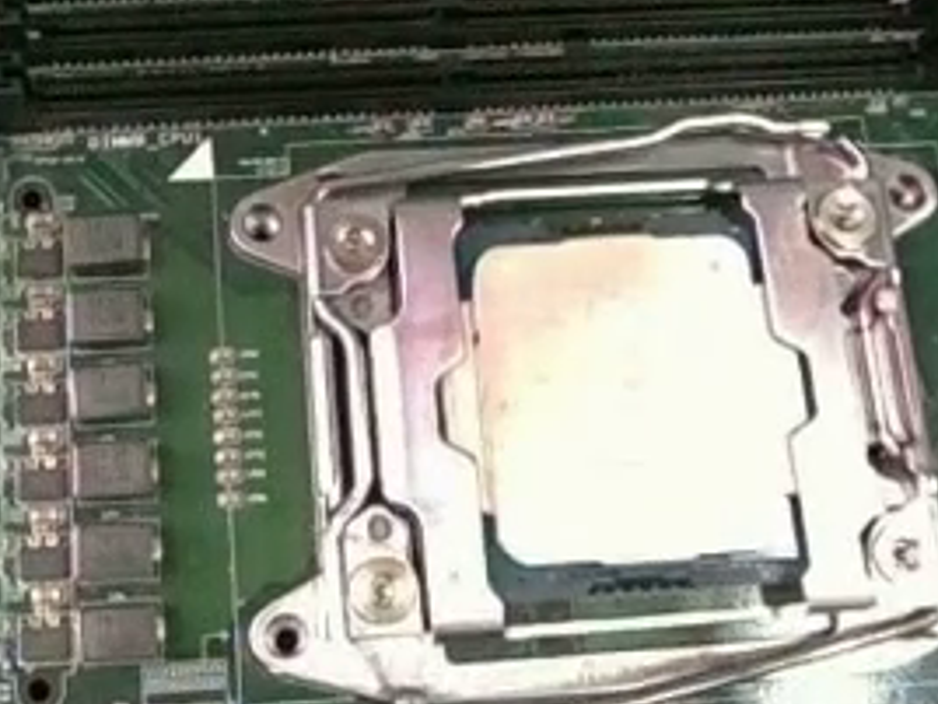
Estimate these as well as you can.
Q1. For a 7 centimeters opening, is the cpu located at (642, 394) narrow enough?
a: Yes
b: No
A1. a

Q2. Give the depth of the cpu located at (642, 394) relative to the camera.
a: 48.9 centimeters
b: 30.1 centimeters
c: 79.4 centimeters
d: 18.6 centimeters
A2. d

